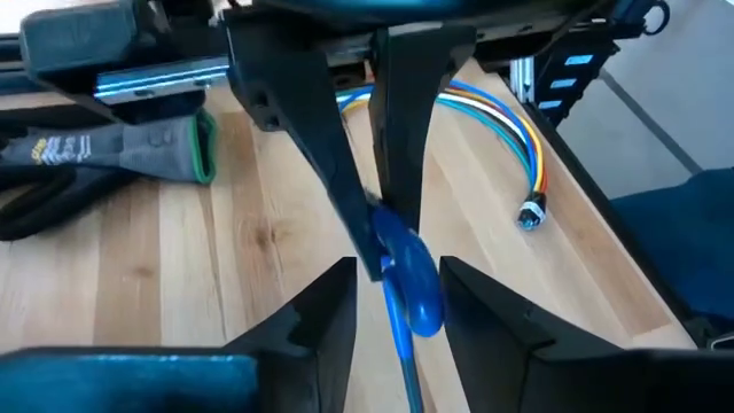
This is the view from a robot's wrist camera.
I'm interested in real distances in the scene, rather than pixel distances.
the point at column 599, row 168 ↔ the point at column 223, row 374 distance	172.8 cm
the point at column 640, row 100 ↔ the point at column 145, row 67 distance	221.4 cm
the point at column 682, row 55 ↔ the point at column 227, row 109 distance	263.3 cm
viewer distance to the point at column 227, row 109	39.0 cm
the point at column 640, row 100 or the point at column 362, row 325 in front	the point at column 362, row 325
